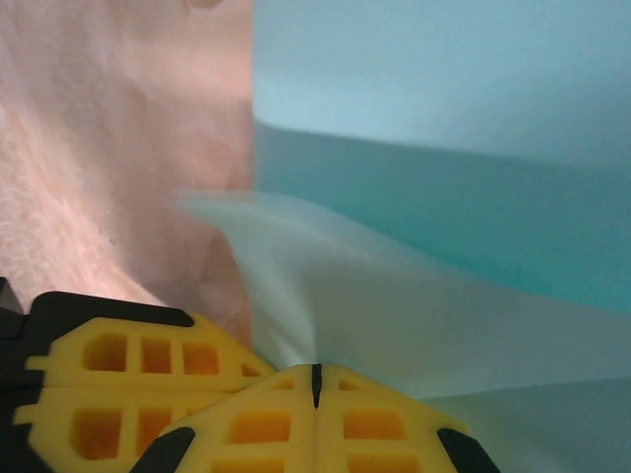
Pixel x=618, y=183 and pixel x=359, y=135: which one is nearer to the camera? pixel x=618, y=183
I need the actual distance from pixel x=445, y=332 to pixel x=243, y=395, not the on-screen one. 4.1 cm
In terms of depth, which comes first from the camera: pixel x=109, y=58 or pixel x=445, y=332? pixel x=445, y=332
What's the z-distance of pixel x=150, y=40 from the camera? 10.4 cm
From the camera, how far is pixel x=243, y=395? 7.5 cm
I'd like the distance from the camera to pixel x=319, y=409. 7.0 cm
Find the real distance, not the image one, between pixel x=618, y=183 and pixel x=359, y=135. 4.1 cm
